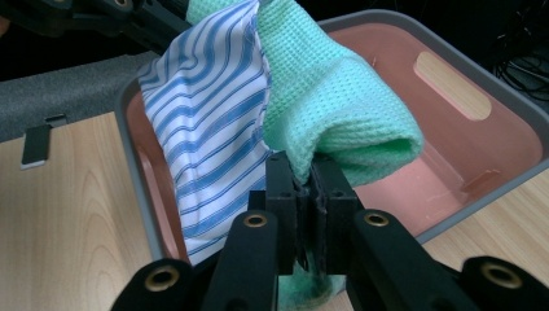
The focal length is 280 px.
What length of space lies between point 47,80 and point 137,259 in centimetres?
142.1

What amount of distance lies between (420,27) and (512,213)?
188mm

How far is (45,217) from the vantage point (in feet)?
0.776

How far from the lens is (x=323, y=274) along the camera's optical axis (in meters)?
0.081

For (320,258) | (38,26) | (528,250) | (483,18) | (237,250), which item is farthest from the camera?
(483,18)

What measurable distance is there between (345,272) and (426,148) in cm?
24.7

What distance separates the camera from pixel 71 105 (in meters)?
1.163

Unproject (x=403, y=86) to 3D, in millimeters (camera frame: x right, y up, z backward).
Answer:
(134, 72, -291)

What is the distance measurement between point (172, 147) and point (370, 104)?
0.078 meters

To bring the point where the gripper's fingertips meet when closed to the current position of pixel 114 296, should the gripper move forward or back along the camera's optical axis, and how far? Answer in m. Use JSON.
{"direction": "forward", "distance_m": 0.092}

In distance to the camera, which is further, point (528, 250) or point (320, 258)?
point (528, 250)

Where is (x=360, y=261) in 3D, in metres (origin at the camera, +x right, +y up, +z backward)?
(0.021, -0.025, -0.067)

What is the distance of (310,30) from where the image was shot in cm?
12.8

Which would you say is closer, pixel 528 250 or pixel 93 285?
pixel 93 285

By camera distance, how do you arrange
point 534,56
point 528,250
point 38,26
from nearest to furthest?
1. point 38,26
2. point 528,250
3. point 534,56

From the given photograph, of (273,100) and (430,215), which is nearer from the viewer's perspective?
(273,100)

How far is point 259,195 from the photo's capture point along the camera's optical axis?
8.7 centimetres

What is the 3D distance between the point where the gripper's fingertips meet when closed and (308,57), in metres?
0.050

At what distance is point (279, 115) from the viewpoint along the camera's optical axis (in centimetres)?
11.1

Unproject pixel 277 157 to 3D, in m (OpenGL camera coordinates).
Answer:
(0.001, -0.001, -0.097)

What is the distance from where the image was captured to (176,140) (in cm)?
11.5

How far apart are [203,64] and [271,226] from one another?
0.082 meters

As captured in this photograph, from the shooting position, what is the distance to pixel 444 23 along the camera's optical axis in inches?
49.58

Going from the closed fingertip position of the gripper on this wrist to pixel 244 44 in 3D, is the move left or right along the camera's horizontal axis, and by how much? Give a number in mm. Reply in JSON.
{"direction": "left", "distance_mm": 20}

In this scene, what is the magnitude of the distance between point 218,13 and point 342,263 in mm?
100

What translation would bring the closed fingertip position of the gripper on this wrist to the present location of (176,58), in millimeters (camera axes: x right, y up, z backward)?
(-51, 49, -10)

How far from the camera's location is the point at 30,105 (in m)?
1.158
